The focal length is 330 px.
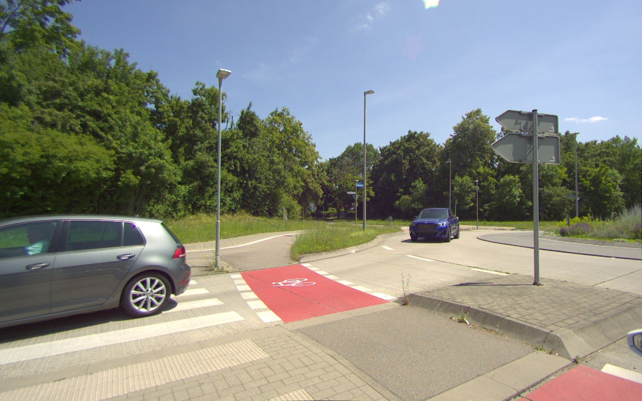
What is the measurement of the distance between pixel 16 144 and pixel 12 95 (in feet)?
18.7

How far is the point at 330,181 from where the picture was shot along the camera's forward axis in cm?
6513

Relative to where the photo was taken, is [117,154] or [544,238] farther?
[117,154]

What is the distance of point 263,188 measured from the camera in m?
27.8

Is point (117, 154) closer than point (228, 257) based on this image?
No

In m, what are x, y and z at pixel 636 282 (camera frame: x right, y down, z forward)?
(6.26, 1.53, 6.58)

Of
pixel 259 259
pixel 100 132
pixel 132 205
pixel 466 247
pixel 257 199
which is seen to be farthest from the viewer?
pixel 257 199

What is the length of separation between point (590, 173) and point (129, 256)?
65428 millimetres

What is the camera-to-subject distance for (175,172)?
20.2m

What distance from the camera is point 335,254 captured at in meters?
11.2

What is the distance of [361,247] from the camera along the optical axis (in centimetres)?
1294

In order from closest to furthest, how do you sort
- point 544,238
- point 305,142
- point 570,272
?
point 570,272 → point 544,238 → point 305,142

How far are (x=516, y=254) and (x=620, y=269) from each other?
9.14 feet

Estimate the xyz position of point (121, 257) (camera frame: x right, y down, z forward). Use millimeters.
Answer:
(-2722, 710, 4442)

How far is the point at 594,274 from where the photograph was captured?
7.17 meters

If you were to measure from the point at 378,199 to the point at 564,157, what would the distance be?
31944 mm

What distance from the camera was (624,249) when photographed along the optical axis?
10.8 metres

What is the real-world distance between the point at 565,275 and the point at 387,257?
4.50 m

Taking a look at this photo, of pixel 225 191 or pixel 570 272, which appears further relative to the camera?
pixel 225 191

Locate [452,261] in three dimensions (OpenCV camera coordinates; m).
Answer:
(3.66, 1.60, 9.36)

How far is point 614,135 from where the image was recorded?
6109 cm

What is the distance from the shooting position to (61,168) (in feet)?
48.4

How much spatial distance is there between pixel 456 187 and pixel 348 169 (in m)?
23.0
